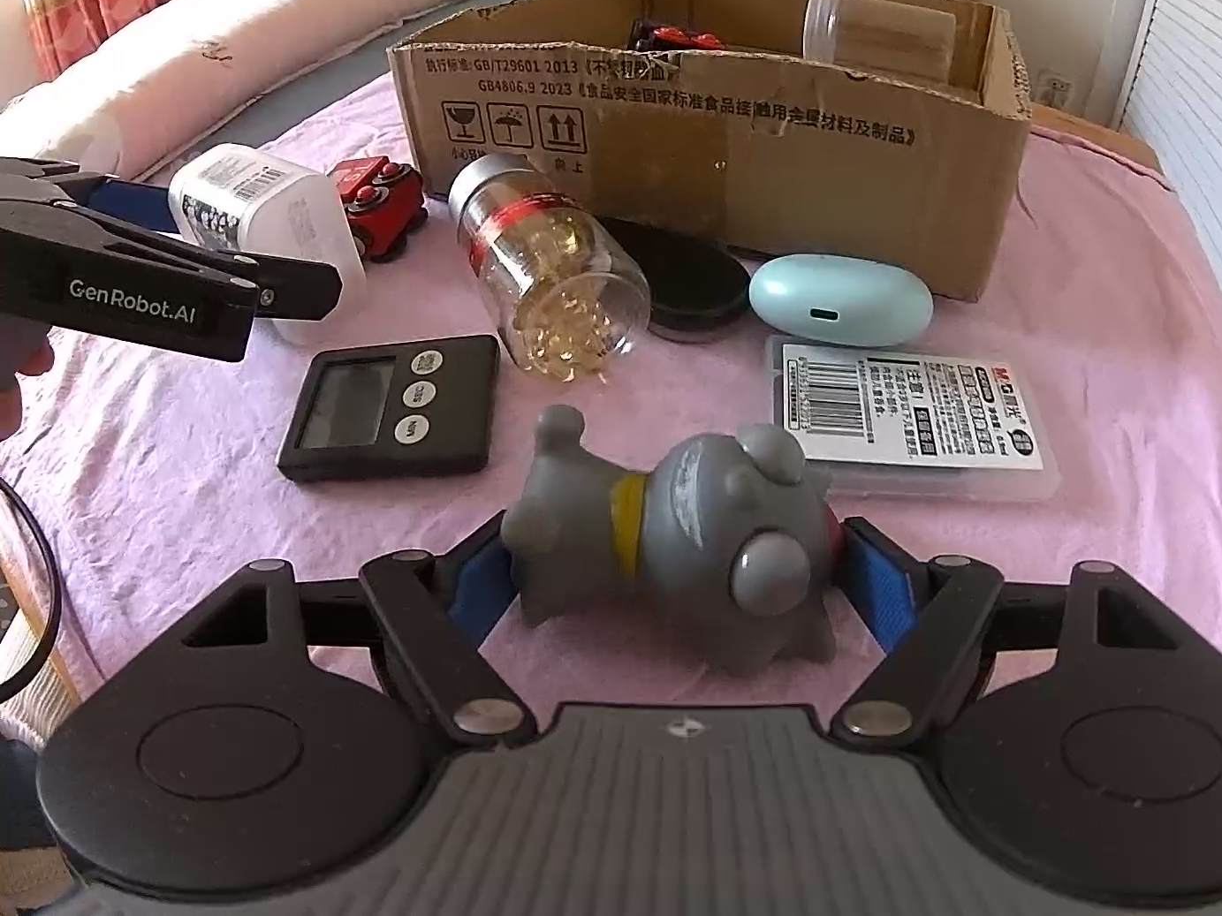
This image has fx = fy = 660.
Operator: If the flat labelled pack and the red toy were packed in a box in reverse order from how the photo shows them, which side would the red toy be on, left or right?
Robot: Right
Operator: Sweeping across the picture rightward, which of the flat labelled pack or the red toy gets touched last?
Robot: The flat labelled pack
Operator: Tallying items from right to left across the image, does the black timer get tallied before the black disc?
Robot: No
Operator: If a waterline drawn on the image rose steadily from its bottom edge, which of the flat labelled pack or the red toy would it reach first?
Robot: The flat labelled pack
